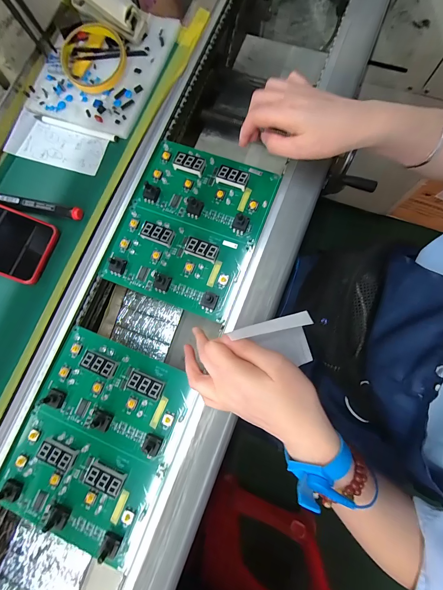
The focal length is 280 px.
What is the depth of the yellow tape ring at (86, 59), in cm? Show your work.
Edges: (93, 22), (93, 94)
Physical size ≈ 9.6 cm
Size in the image = 94 - 22 = 72 px
Distance = focal length * physical size / size in the image = 280 * 9.6 / 72 = 37.3 cm
